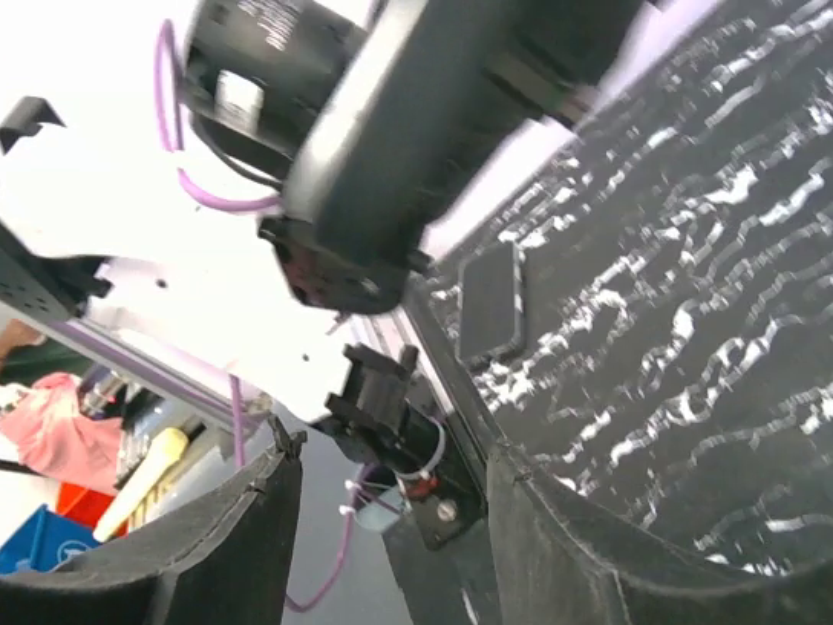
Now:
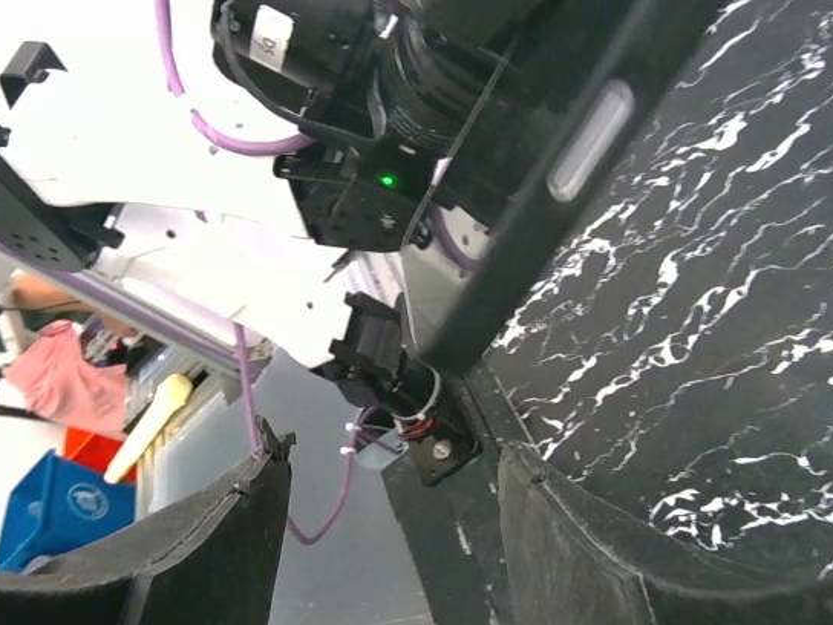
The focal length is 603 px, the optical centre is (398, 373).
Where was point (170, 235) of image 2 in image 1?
[161, 284]
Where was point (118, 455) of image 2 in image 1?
[109, 511]
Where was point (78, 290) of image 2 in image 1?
[73, 339]
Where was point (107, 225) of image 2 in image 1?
[97, 276]
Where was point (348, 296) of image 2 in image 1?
[347, 348]
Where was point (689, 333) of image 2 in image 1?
[708, 386]
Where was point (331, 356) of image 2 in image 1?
[328, 411]
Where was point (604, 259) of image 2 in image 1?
[614, 312]
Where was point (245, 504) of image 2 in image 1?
on the gripper
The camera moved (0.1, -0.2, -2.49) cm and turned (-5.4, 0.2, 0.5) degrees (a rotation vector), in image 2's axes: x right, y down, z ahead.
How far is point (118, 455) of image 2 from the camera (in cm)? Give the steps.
Same point in image 1: (109, 511)
Lens distortion: small
Corrected for the turn = (109, 511) rotated by (5.4, -0.2, -0.5) degrees = (112, 455)
Parallax in x = 112 - 118 = -6 px, too small to triangulate
Depth by eye ≈ 102.4 cm
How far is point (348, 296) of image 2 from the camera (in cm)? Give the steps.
Same point in image 1: (347, 348)
Lens distortion: small
Corrected for the turn = (347, 348) rotated by (5.4, -0.2, -0.5) degrees = (344, 291)
Parallax in y = 291 - 296 = -5 px, too small to triangulate
Depth by eye ≈ 52.5 cm
